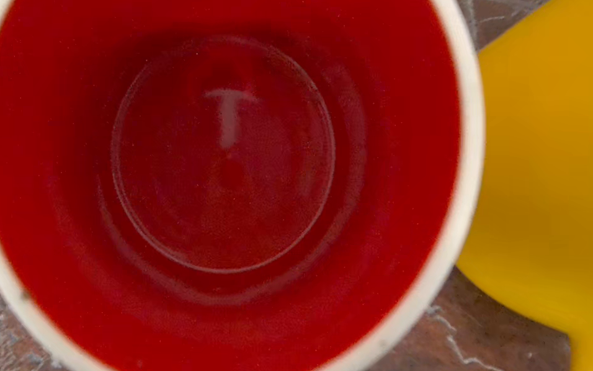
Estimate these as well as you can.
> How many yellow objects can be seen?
There is one yellow object.
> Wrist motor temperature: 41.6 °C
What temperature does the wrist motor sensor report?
41.6 °C
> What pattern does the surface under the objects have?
Marbled, with pale veins
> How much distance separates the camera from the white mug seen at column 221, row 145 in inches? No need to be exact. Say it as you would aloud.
Five inches
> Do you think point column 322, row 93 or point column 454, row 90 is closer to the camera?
Point column 454, row 90
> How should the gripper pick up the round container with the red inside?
Gently, by its rim
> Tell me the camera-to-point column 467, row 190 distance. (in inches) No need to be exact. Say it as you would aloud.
Three inches
